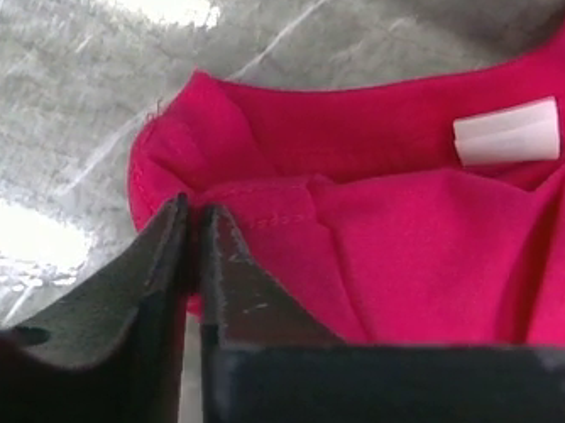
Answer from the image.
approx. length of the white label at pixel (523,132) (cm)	2.7
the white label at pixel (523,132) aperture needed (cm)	1.5
